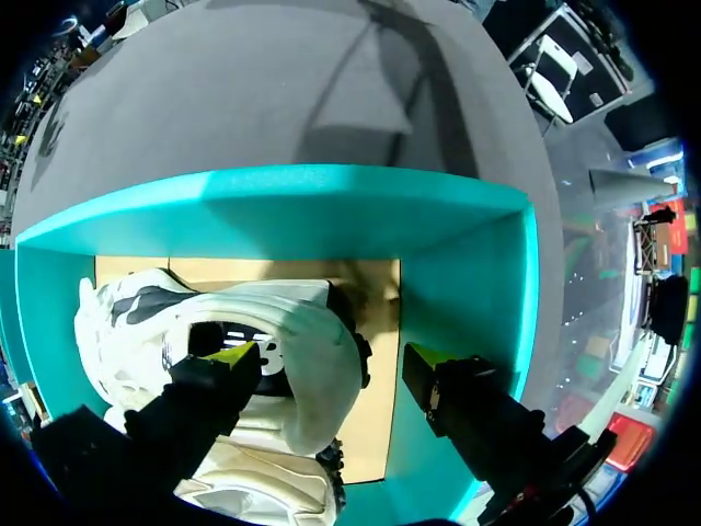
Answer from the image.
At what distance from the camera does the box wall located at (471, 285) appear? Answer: 93 mm.
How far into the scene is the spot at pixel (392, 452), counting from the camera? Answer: 174 mm.
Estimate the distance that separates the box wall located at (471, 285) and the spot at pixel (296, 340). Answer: 80 mm.
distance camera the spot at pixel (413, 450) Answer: 129 mm.
